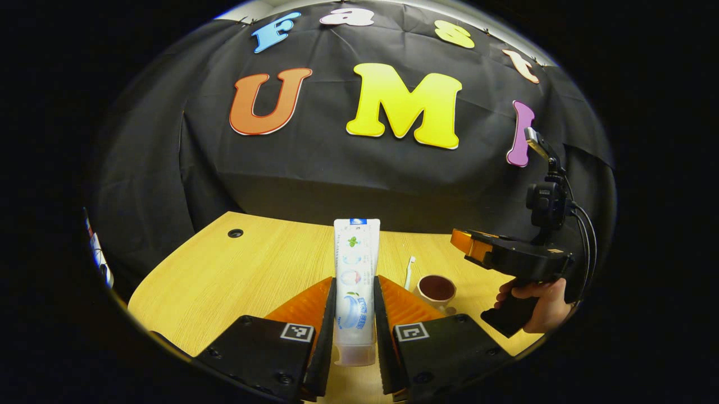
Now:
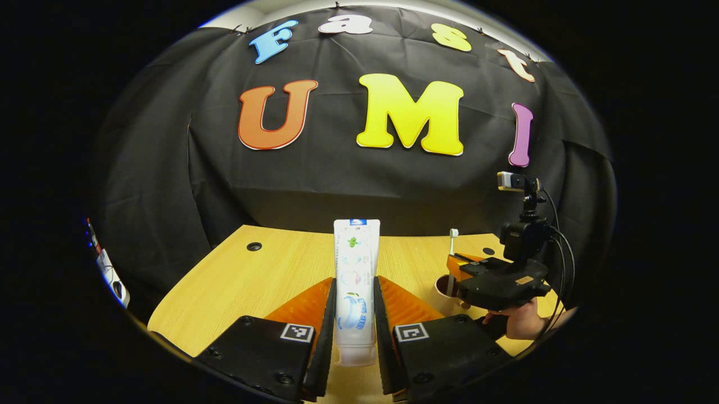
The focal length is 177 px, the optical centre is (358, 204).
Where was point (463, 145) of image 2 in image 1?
[459, 139]
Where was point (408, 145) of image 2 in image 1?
[399, 135]
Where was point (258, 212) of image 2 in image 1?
[243, 198]
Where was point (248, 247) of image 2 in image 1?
[229, 233]
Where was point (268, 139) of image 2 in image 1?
[258, 125]
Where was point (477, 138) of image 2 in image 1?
[474, 133]
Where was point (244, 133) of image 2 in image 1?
[235, 119]
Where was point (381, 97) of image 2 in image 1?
[375, 86]
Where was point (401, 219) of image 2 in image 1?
[389, 212]
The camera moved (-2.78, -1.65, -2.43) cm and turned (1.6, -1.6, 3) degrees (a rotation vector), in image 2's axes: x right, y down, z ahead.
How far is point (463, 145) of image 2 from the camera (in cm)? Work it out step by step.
Match in image 1: (459, 139)
Lens distortion: too large to triangulate
Depth by eye ≈ 46.5 cm
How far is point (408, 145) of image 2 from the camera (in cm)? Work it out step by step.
Match in image 1: (399, 135)
Lens distortion: too large to triangulate
Depth by eye ≈ 48.4 cm
